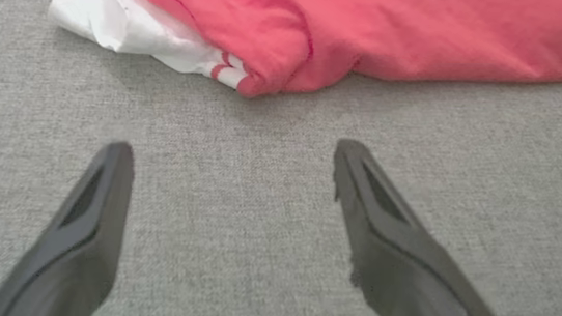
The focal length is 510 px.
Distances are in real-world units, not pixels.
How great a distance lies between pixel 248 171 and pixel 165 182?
1.14 inches

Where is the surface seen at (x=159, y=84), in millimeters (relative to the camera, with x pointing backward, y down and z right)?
(-197, -29, -48)

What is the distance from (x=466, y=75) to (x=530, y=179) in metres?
0.054

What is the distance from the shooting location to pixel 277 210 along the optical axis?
0.554 ft

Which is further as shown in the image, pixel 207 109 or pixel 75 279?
pixel 207 109

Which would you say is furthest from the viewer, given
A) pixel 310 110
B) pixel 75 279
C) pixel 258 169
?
pixel 310 110

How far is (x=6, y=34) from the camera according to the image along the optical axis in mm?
201

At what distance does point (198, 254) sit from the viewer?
153mm

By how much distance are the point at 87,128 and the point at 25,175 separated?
28 mm

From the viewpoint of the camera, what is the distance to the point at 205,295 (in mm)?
146

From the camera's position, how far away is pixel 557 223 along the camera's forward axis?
0.633 ft

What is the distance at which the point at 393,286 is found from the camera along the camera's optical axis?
83 millimetres

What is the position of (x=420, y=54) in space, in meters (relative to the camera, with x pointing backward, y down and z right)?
(-0.218, -0.044, 0.058)

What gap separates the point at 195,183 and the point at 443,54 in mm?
123

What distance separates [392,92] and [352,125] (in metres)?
0.032

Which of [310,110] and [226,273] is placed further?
[310,110]

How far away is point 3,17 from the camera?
21.0 centimetres

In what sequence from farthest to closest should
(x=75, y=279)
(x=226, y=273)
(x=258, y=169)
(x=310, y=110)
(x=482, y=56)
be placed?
(x=482, y=56), (x=310, y=110), (x=258, y=169), (x=226, y=273), (x=75, y=279)

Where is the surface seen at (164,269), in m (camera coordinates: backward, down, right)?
(-0.147, 0.032, -0.034)

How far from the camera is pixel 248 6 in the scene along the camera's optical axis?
0.682 ft

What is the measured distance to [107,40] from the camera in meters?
0.194

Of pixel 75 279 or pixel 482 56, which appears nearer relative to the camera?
pixel 75 279

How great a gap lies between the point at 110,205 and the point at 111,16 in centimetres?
13.4
